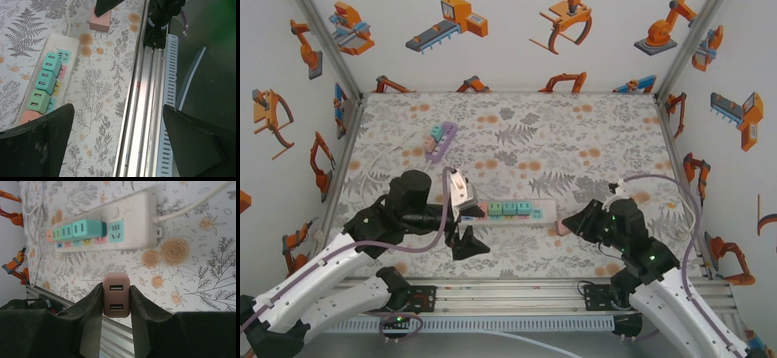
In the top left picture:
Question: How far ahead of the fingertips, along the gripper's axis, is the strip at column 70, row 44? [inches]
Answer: Roughly 9.5 inches

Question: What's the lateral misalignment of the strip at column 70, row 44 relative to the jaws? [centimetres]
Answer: 12.3 centimetres to the left

